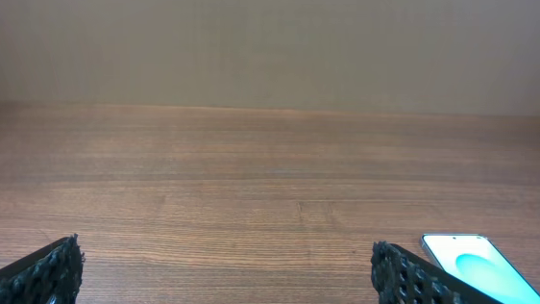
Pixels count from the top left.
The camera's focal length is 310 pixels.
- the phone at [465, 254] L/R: right
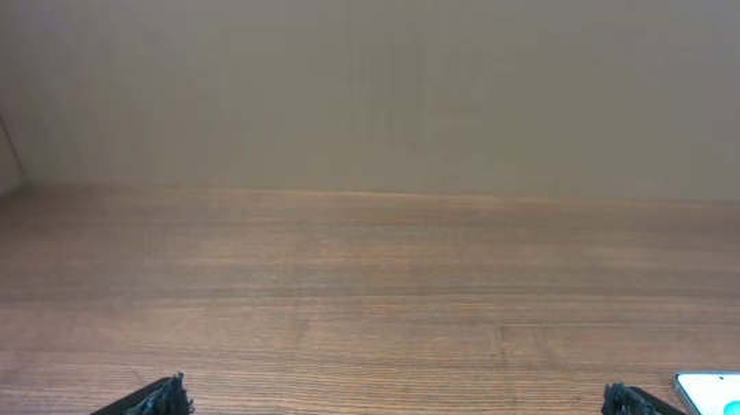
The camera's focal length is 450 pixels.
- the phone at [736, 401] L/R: right
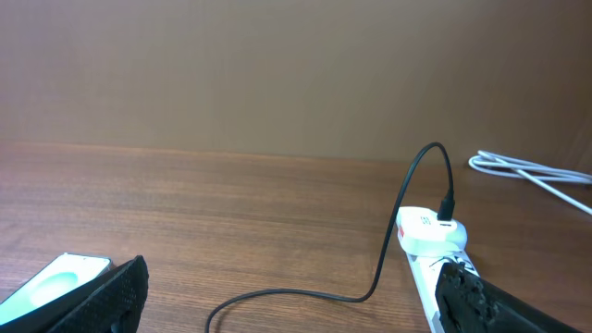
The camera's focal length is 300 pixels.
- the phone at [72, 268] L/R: left
